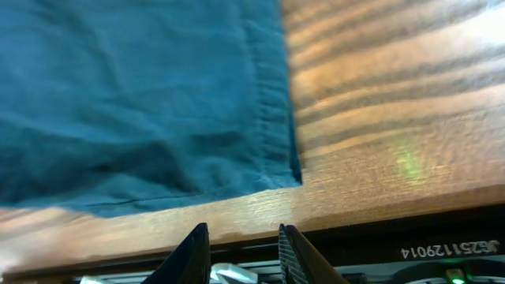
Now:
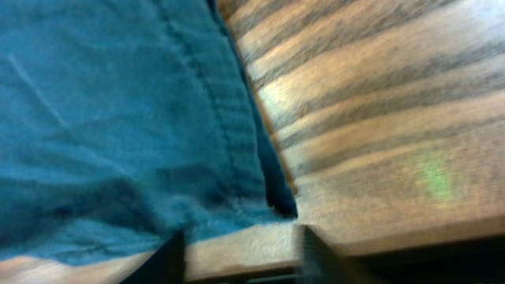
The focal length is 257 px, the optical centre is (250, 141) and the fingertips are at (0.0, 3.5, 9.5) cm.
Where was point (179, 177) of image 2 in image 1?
[213, 142]
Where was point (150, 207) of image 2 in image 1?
[181, 168]
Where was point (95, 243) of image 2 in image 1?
[128, 197]
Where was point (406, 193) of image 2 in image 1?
[389, 170]
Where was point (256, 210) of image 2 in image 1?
[277, 171]
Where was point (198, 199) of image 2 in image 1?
[228, 161]
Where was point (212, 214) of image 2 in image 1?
[237, 175]
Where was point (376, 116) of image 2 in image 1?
[376, 104]
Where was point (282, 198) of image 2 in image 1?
[295, 165]
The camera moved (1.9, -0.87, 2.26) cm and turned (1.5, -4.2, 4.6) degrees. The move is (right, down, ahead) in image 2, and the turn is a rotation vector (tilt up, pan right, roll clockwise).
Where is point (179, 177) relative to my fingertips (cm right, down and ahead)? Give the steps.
Same point in image 1: (213, 142)
Lens distortion: small
Without the rotation = (213, 142) rotated by (-1.5, 4.2, -4.6) degrees = (232, 151)
Disparity in x = 232 - 179 = 53 px
Pixels from centre = 232 - 250 = -18 px
Depth = (focal length * move right - pixels from centre * move ahead) / disparity = (257 * 1.9 - (-18) * 2.26) / 53 = (488.3 - (-40.68)) / 53 = 528.98 / 53 = 10.0 cm
Right of the camera = (x - centre x) * depth / focal length = (179 - 250) * 10.0 / 257 = -2.8 cm
Down from the camera = (y - centre y) * depth / focal length = (177 - 141) * 10.0 / 257 = 1.4 cm
Offset = (right, down, depth) - fingertips = (-2.8, 1.4, 10.0) - (0.0, 3.5, 9.5) = (-2.8, -2.1, 0.5) cm
Between the fingers? maybe
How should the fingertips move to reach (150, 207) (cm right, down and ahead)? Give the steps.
Same point in image 1: (181, 168)
Lens distortion: small
Without the rotation = (181, 168) rotated by (-1.5, 4.2, -4.6) degrees = (203, 179)
Disparity in x = 203 - 150 = 53 px
Pixels from centre = 203 - 250 = -47 px
Depth = (focal length * move right - pixels from centre * move ahead) / disparity = (257 * 1.9 - (-47) * 2.26) / 53 = (488.3 - (-106.22)) / 53 = 594.52 / 53 = 11.2 cm
Right of the camera = (x - centre x) * depth / focal length = (150 - 250) * 11.2 / 257 = -4.4 cm
Down from the camera = (y - centre y) * depth / focal length = (207 - 141) * 11.2 / 257 = 2.9 cm
Offset = (right, down, depth) - fingertips = (-4.4, 2.9, 11.2) - (0.0, 3.5, 9.5) = (-4.4, -0.6, 1.7) cm
Between the fingers? no
